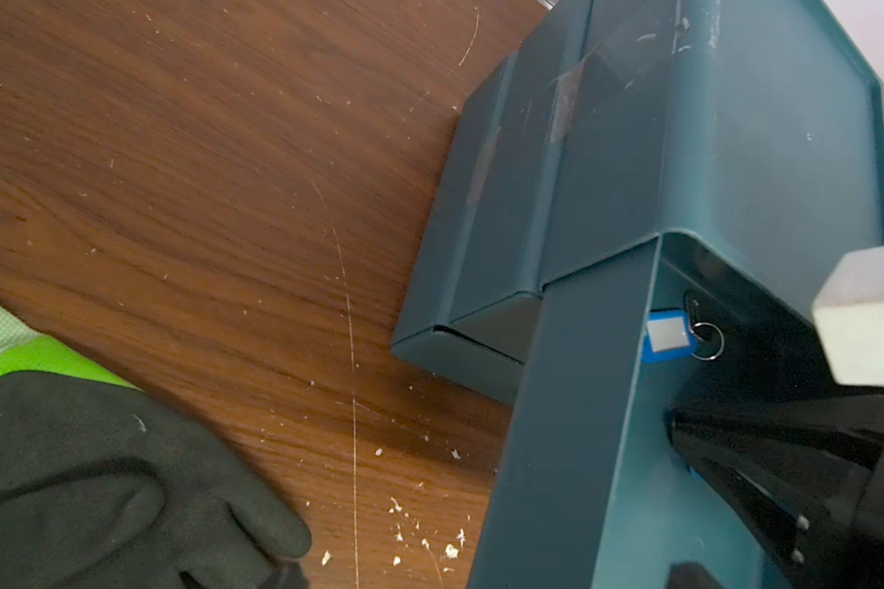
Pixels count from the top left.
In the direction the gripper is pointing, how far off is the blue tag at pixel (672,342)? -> Around 14.5 cm to go.
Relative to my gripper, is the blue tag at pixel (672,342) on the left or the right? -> Easy: right.
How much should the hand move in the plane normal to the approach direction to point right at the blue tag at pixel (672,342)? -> Move the gripper 9.1 cm right and 4.6 cm down.
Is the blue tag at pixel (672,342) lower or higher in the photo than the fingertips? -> The blue tag at pixel (672,342) is higher in the photo.
